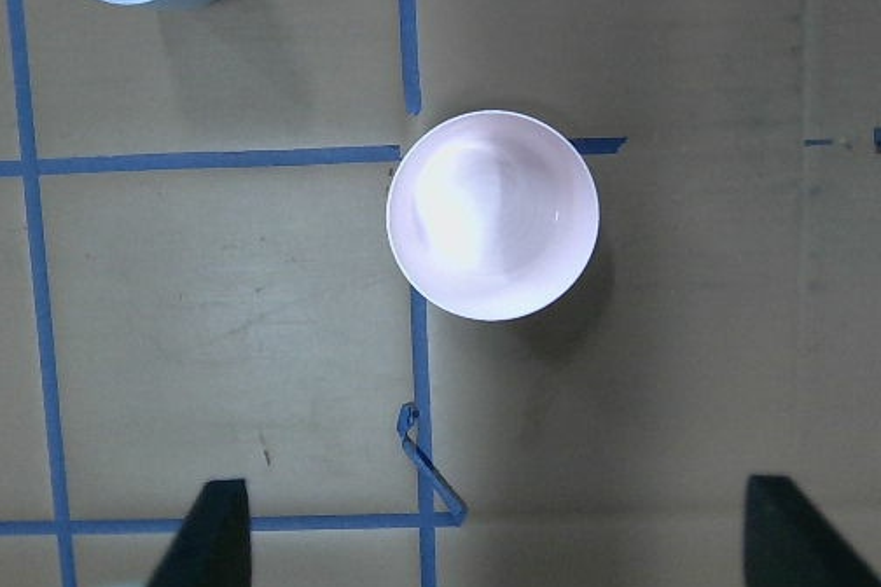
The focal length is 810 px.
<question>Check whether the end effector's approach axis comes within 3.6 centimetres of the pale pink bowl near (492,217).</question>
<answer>yes</answer>
